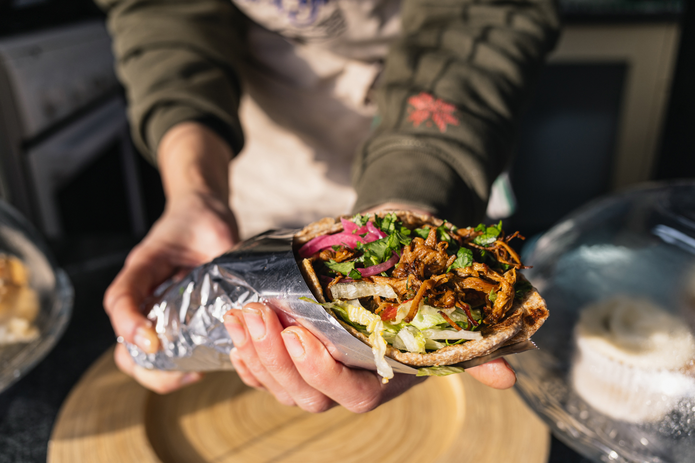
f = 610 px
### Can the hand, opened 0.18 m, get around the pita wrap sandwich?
yep

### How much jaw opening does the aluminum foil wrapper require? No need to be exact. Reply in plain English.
Somewhere near 0.07 m.

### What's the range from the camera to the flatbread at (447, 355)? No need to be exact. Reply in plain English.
Approximately 0.27 m.

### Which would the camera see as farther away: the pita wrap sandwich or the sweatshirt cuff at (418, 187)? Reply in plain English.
The farther one is the sweatshirt cuff.

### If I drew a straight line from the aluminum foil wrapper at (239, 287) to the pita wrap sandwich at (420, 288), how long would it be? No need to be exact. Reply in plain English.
Close to 0.10 m.

